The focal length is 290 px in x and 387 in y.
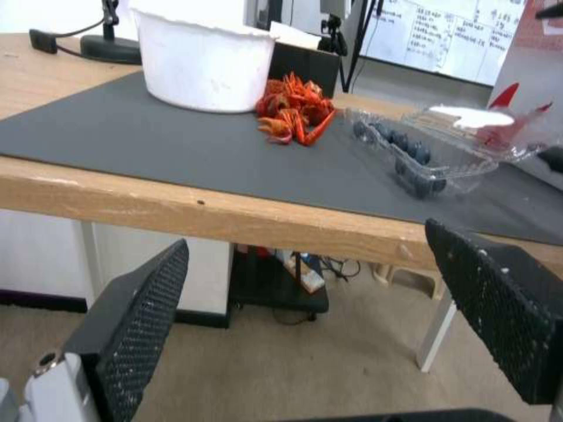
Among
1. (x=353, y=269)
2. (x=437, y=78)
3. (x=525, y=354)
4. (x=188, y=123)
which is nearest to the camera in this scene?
(x=525, y=354)

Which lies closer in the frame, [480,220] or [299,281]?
[480,220]

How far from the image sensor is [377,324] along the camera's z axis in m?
1.335

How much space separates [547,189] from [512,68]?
0.186m

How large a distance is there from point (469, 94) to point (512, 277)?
324.2 cm

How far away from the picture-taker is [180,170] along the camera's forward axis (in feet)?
0.869

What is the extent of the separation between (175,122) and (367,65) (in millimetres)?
2641

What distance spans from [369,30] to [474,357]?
1.992 meters

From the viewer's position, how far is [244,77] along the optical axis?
1.373 feet

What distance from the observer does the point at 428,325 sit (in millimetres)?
1389

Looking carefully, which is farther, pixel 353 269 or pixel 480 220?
pixel 353 269

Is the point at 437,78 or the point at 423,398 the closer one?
the point at 423,398

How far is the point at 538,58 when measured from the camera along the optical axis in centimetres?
44.9

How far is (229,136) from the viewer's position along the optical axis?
1.170ft

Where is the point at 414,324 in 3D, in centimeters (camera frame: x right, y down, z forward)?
(64.7, 41.2, 138.1)

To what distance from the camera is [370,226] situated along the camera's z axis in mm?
247

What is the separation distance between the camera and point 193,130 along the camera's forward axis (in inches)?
13.92

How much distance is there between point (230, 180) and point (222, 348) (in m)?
0.958

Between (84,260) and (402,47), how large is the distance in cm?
254.3

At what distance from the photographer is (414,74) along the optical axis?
8.703 ft

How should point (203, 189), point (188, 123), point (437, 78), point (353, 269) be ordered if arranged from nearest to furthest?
point (203, 189), point (188, 123), point (353, 269), point (437, 78)

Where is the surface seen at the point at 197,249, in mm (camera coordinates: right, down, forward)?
(-309, 103, 1051)

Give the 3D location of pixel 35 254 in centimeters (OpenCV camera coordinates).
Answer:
(-92.7, 11.9, 106.0)
